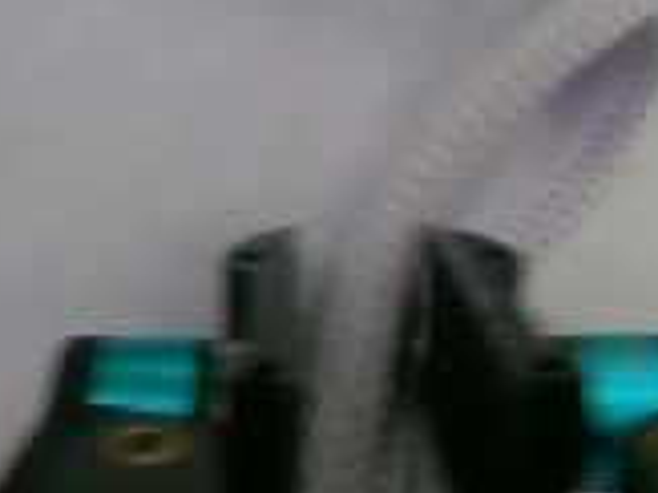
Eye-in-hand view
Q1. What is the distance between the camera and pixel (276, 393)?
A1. 7.6 centimeters

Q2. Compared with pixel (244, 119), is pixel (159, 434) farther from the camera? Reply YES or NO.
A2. NO

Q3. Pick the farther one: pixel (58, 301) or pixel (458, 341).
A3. pixel (58, 301)

